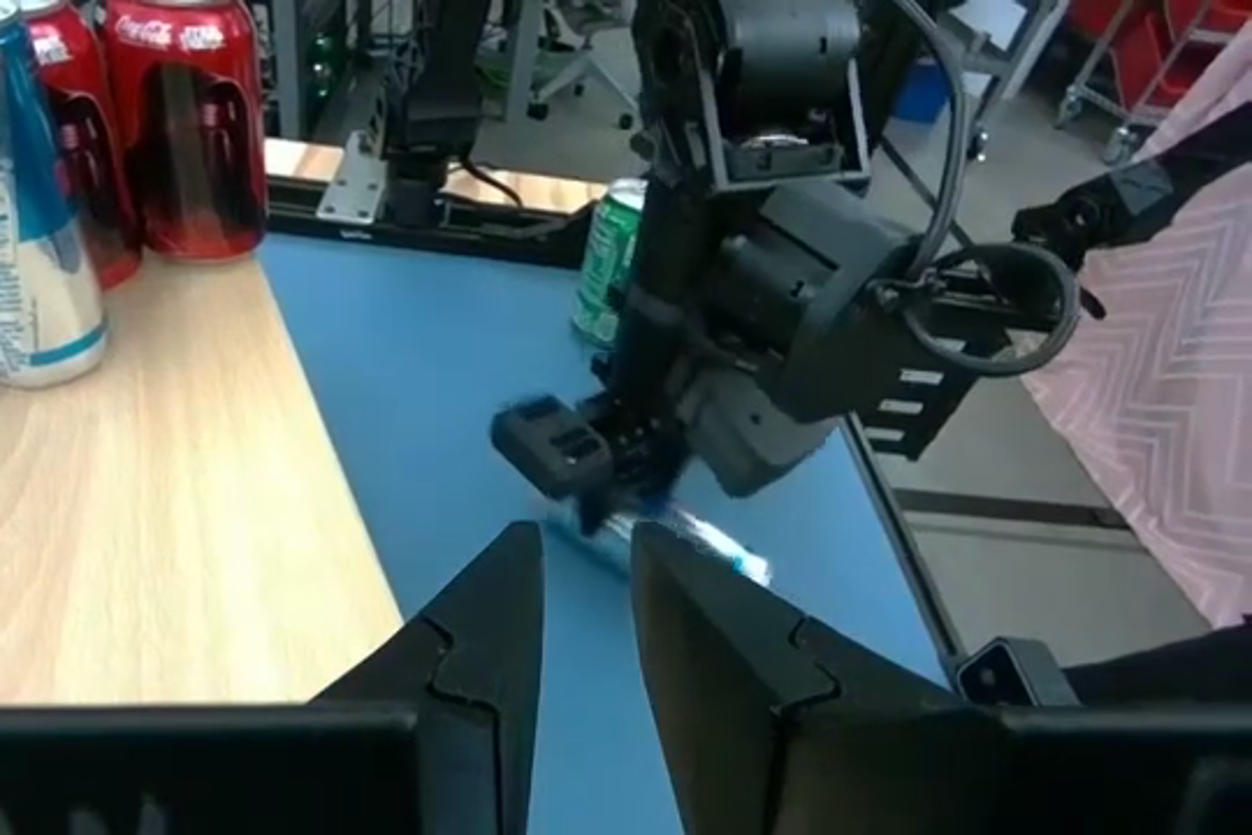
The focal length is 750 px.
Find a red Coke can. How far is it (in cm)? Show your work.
Location: (182, 45)
Edges: (121, 135), (257, 120)
Span in the image = sqrt((257 - 121)**2 + (135 - 120)**2) = 137 px
True span ~ 5.6 cm
Distance from the camera = focal length * true span / span in the image = 750 * 5.6 / 137 = 30.7 cm
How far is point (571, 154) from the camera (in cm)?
247.8
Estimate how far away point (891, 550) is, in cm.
51.1
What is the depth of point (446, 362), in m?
0.59
